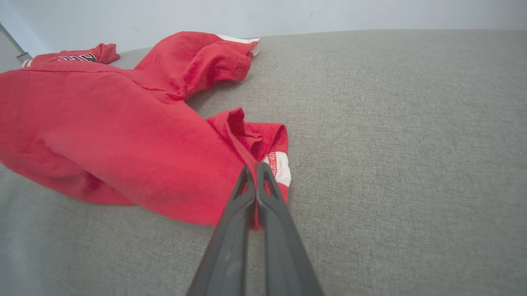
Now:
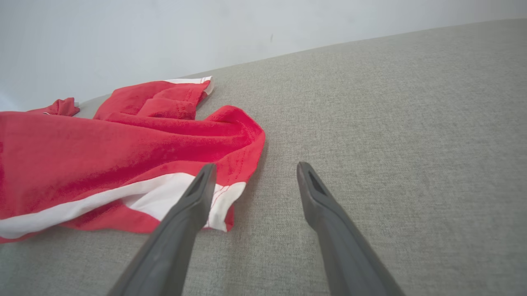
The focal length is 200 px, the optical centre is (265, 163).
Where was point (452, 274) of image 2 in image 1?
[468, 209]
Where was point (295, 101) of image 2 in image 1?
[341, 69]
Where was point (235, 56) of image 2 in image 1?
[272, 29]
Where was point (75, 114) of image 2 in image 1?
[115, 60]
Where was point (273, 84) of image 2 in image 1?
[318, 53]
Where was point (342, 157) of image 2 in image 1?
[383, 118]
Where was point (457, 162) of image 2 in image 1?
[483, 133]
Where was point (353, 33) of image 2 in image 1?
[394, 22]
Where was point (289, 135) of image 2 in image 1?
[334, 96]
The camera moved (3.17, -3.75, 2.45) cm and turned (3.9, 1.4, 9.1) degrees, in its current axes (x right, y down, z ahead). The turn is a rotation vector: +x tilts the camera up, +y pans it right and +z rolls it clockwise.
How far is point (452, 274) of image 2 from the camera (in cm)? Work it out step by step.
Same point in image 1: (468, 209)
Lens distortion: too large to triangulate
Depth ≈ 9.2 cm
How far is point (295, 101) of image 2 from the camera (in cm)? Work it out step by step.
Same point in image 1: (341, 69)
Lens distortion: small
With the camera's turn undone = (341, 69) rotated by (-3.9, -1.4, -9.1) degrees = (319, 76)
Disparity in y = 76 - 101 = -25 px
Pixels from centre = 76 - 163 = -87 px
Depth = (focal length × move down - pixels from centre × move ahead) / disparity = (200 × (-3.75) - (-87) × 2.45) / (-25) = (-750 - (-213.15)) / (-25) = -536.85 / (-25) = 21.5 cm
